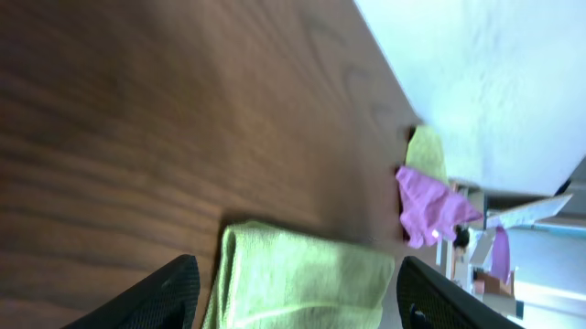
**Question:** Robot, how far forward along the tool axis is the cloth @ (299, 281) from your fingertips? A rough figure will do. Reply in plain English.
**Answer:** The cloth @ (299, 281) lies ahead of the gripper tips, along the gripper axis, by 12 centimetres.

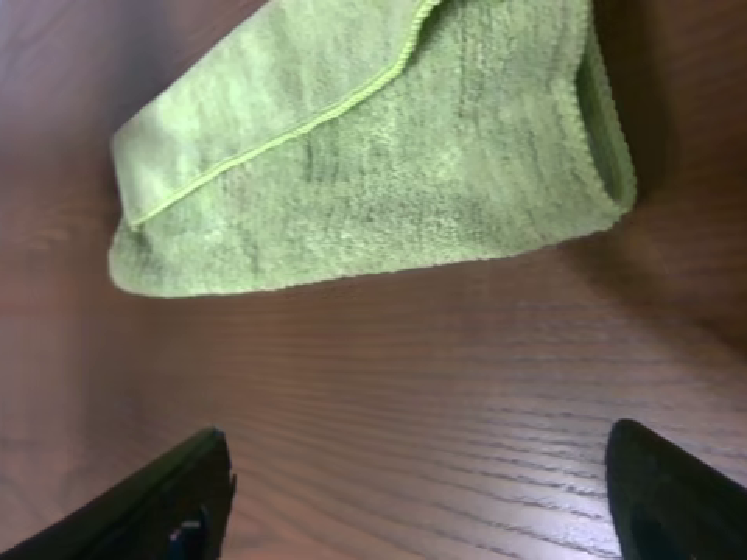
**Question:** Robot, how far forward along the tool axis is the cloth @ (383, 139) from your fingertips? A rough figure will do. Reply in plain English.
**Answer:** The cloth @ (383, 139) lies ahead of the gripper tips, along the gripper axis, by 11 centimetres.

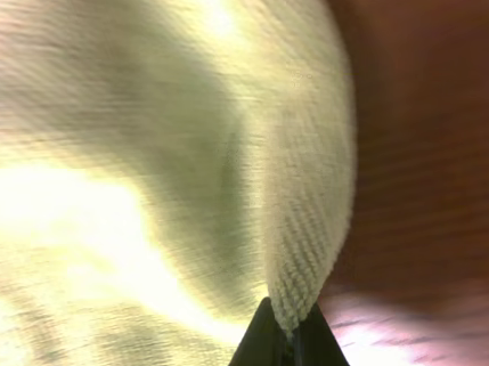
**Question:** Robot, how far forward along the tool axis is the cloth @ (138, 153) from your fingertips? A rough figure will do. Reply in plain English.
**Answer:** The cloth @ (138, 153) lies ahead of the gripper tips, along the gripper axis, by 4 centimetres.

